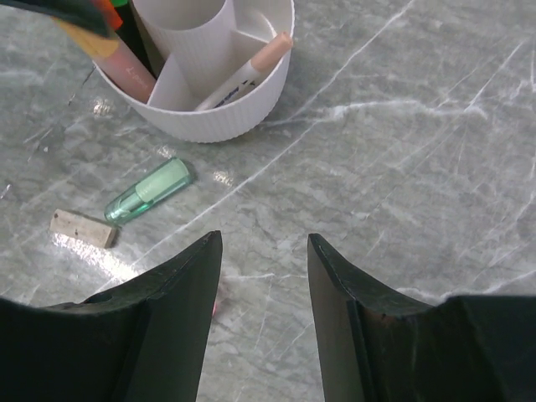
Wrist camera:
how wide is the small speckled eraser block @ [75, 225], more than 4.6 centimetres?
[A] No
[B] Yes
[A] No
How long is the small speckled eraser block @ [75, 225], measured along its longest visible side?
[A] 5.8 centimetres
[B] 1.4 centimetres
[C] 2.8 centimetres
[A] 5.8 centimetres
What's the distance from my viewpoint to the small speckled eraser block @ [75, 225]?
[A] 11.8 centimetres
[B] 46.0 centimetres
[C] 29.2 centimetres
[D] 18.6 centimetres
[C] 29.2 centimetres
